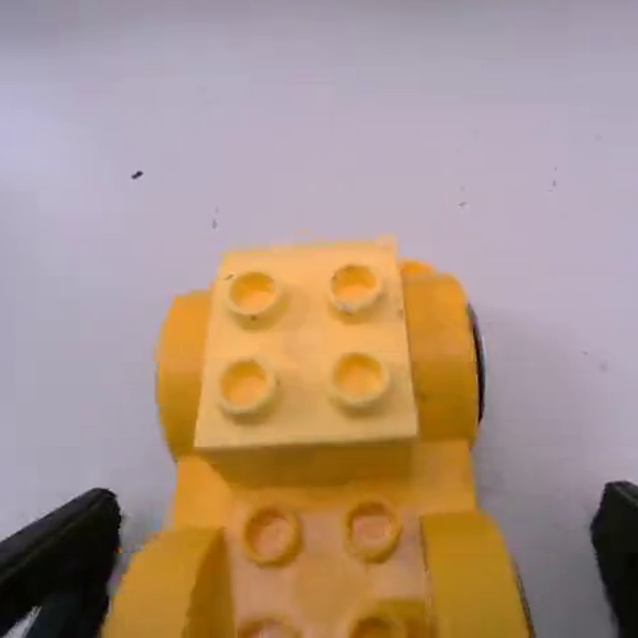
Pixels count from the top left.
<question>What's the tool-frame vertical offset between the gripper's line and the pale yellow block at (309,347)? (Unit: inches)</question>
<answer>up 1.4 inches</answer>
<question>Sideways adjustment for the pale yellow block at (309,347)? (Unit: inches)</question>
<answer>left 0.3 inches</answer>
